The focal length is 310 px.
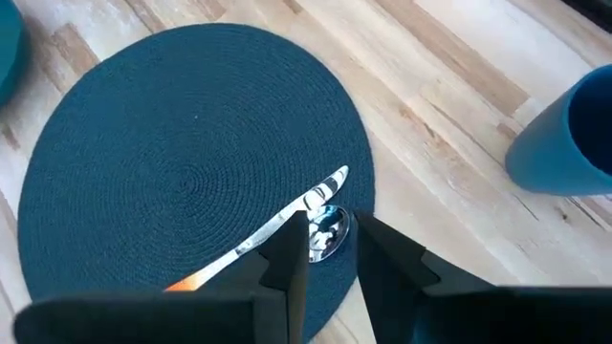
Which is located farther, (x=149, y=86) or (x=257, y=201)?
(x=149, y=86)

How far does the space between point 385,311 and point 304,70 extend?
0.956 ft

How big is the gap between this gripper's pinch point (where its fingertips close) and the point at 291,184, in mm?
196

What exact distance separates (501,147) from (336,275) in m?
0.193

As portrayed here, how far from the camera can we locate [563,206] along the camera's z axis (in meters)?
0.266

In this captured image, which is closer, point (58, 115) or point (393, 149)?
point (393, 149)

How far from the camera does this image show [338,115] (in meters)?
0.312

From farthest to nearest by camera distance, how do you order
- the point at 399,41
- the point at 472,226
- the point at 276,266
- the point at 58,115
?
the point at 58,115 → the point at 399,41 → the point at 472,226 → the point at 276,266

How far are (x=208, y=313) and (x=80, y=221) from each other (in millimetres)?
373

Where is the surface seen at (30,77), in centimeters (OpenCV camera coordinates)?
(-34.0, -11.9, 38.2)

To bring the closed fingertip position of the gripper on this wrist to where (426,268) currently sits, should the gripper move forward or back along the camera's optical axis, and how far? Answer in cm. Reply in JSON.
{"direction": "back", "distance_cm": 4.4}

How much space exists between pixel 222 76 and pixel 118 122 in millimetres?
129

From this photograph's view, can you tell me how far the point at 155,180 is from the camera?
1.066 feet

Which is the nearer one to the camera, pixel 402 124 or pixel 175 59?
pixel 402 124

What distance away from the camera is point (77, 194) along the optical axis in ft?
1.099

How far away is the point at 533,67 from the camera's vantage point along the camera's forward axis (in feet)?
0.975

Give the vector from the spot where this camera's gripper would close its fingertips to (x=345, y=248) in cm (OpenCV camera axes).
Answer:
(2.8, 5.1, 17.4)

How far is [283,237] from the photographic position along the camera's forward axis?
8.2 cm

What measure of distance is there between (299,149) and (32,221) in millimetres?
305

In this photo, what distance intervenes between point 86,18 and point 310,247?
402 mm

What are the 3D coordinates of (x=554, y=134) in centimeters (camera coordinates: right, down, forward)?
(16.0, -2.5, 19.5)

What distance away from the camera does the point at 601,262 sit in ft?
0.830

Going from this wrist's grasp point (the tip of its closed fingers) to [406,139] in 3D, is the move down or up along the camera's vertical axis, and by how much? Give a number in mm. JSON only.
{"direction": "up", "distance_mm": 51}

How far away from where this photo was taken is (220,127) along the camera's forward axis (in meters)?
0.328

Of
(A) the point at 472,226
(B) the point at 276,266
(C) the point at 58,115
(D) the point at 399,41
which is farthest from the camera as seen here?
(C) the point at 58,115

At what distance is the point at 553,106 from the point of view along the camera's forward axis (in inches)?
8.11

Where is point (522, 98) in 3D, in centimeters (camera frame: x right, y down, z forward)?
(20.8, -7.1, 29.2)
